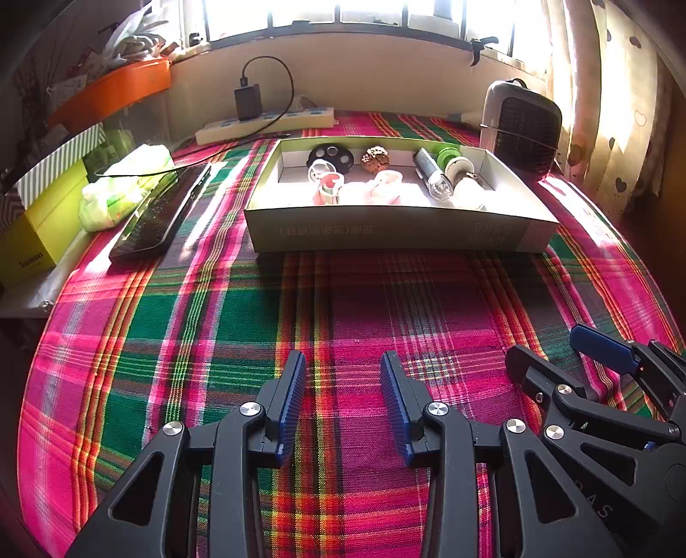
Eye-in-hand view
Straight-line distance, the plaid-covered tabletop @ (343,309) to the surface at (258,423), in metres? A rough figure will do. Approx. 0.09 m
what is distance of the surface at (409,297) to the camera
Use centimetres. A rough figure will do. Approx. 16 cm
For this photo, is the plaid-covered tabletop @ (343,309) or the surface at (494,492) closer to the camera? The surface at (494,492)
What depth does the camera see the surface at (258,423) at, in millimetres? Approx. 73 mm
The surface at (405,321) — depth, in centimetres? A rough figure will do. Approx. 14 cm
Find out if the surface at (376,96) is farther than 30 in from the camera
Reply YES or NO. NO
